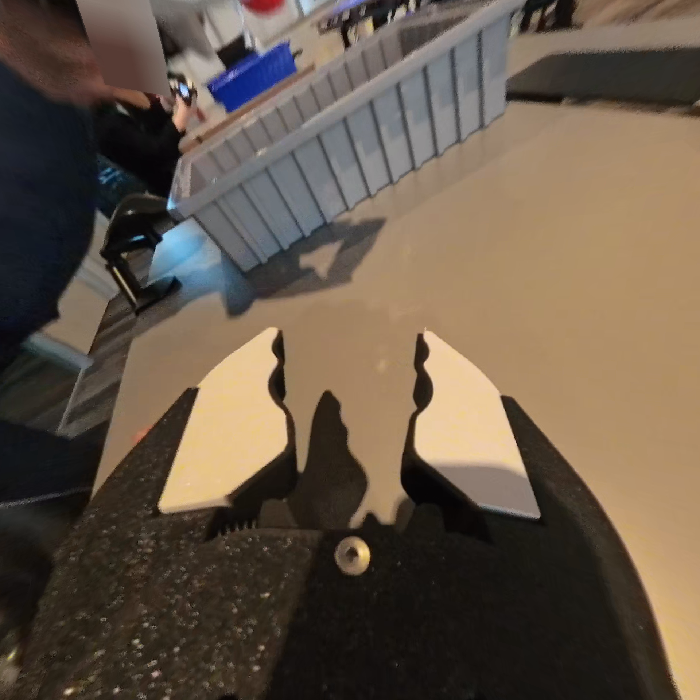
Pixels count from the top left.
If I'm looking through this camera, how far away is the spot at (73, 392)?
79.3 inches.

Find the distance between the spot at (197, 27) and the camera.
5.5 inches.

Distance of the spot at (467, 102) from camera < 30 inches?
Yes.

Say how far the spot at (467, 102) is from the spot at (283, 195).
9.4 inches.

